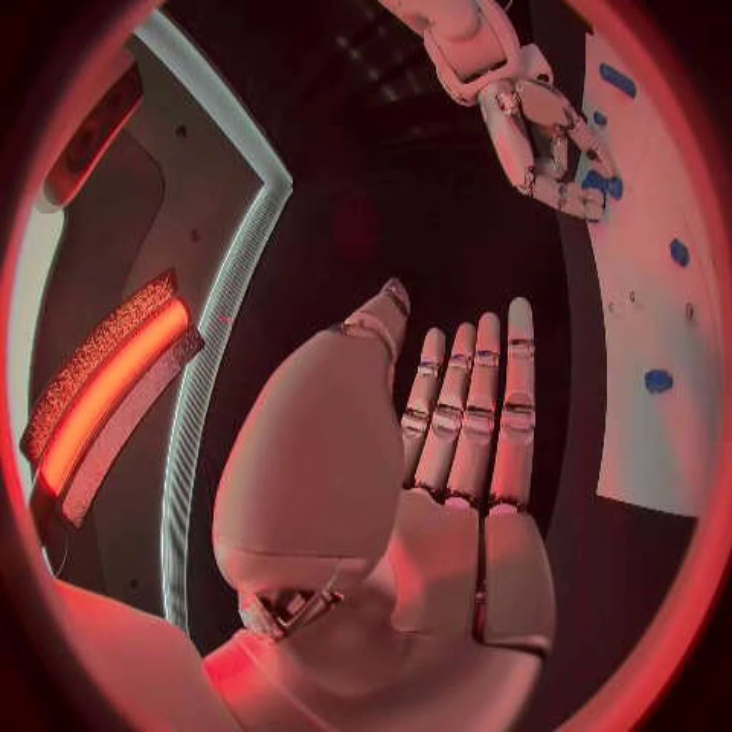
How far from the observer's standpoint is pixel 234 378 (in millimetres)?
992

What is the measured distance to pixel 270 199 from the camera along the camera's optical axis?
142.9 cm

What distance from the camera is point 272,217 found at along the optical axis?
141.2 cm

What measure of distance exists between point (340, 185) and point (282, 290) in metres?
0.717

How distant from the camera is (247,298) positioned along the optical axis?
119.1 cm

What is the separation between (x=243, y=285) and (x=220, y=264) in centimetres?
22.0

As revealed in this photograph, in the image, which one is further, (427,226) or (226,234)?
(226,234)

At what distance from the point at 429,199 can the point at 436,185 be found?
100 millimetres

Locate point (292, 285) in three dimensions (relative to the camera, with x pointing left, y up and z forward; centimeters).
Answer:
(40.9, 33.9, 102.7)

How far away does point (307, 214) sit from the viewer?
1.233 m

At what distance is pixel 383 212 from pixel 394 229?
138mm

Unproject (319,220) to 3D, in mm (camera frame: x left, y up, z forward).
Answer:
(305, 717, 1139)

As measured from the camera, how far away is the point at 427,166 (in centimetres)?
92.4

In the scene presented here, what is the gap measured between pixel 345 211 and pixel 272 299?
0.581 metres

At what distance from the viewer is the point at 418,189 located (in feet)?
2.927

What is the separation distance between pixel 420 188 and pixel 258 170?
1506 millimetres

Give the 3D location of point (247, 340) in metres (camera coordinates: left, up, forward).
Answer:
(0.678, 0.111, 1.039)

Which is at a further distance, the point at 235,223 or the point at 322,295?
the point at 235,223

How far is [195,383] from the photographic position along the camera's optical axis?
97.6 cm

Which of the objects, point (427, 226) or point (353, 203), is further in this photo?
point (353, 203)

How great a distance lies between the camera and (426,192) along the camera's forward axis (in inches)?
34.11
